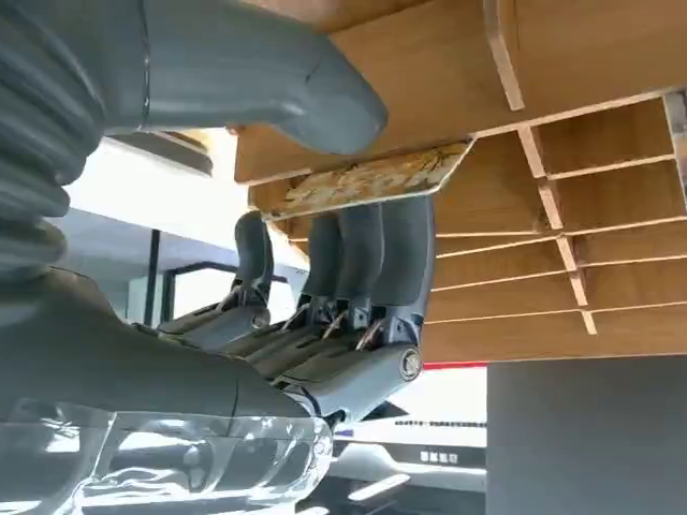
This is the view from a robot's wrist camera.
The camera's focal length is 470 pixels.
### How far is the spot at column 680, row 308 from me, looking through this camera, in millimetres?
Along the camera's viewing axis, the spot at column 680, row 308 is 199 mm out.

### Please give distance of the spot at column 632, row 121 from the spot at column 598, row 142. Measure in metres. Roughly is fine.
Straight-line distance, the spot at column 632, row 121 to the spot at column 598, row 142: 0.01 m.

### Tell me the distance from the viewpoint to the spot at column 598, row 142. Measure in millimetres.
From where the picture was taken, the spot at column 598, row 142 is about 135 mm away.

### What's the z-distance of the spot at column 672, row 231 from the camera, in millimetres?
The distance between the lens and the spot at column 672, row 231 is 160 mm.

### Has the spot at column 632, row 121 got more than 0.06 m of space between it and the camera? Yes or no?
Yes

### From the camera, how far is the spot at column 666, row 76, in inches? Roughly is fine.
The estimated depth of the spot at column 666, row 76 from the camera is 4 in.

